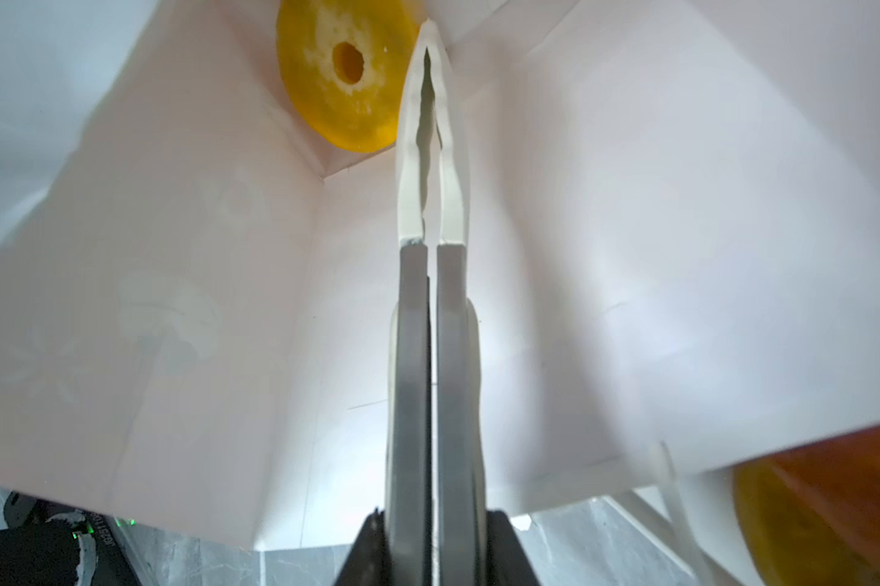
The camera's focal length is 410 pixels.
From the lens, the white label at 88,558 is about 29 cm away.
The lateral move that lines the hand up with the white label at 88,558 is 24 cm left.
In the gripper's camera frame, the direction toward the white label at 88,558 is down.
